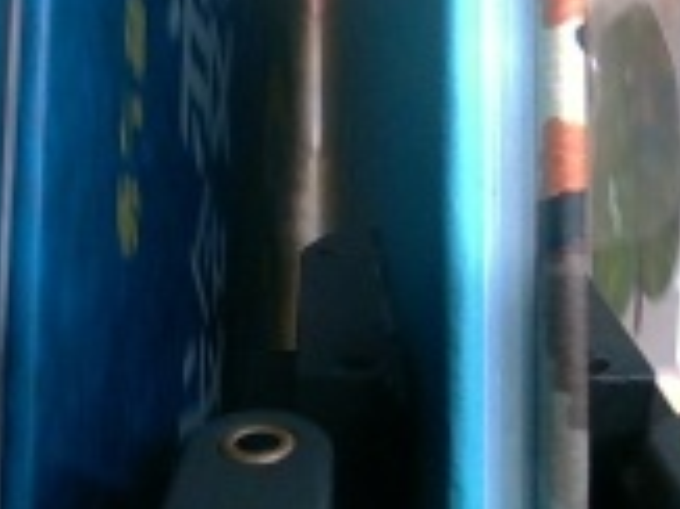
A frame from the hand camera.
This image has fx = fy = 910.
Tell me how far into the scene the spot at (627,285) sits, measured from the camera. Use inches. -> Close to 12.7 inches.
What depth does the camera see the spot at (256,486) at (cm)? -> Maybe 6.7 centimeters.
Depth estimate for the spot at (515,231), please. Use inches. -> Roughly 2.7 inches from the viewpoint.
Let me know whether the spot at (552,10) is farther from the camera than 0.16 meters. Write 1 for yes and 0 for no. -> 0
